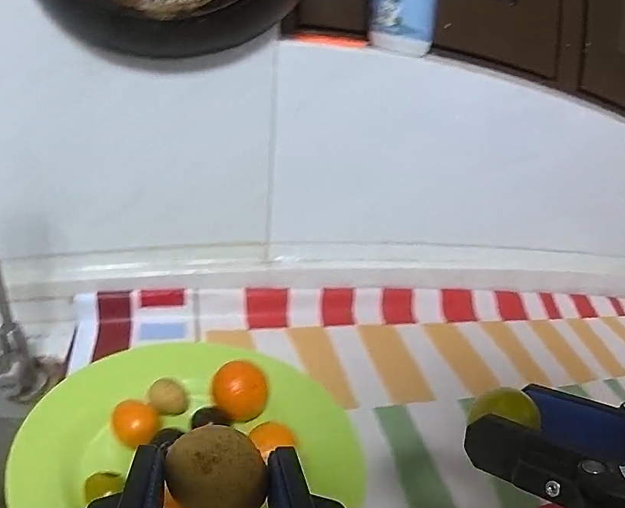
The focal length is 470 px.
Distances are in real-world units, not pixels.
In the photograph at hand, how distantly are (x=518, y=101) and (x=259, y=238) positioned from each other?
30.6 cm

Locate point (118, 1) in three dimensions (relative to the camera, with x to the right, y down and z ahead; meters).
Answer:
(-0.124, -0.186, 0.282)

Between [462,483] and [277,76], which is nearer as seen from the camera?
[462,483]

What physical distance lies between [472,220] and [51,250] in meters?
0.42

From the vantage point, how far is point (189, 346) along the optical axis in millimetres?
347

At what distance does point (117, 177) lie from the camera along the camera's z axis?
37.2 cm

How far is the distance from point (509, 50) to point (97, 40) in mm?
437

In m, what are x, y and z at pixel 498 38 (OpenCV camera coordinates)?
(0.224, -0.254, 0.480)

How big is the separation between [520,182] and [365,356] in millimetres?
266

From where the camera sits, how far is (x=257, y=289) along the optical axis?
43.2cm

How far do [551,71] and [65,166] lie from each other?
55.7cm

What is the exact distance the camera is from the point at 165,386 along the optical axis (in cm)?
29.5

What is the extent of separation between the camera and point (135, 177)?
1.238 feet

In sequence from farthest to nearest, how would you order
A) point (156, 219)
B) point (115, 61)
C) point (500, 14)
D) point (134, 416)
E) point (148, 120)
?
point (500, 14) > point (156, 219) > point (148, 120) > point (115, 61) > point (134, 416)

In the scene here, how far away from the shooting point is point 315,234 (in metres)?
0.45

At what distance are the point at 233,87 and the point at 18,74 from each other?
177 mm

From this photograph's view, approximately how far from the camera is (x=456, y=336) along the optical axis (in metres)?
0.45

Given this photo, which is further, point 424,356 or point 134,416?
point 424,356

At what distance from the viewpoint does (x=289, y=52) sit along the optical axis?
36.8 cm

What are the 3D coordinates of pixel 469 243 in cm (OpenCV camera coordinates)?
(17.4, -1.7, 50.3)

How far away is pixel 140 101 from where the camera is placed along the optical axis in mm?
351

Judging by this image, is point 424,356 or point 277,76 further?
point 424,356

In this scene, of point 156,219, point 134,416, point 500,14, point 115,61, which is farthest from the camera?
point 500,14
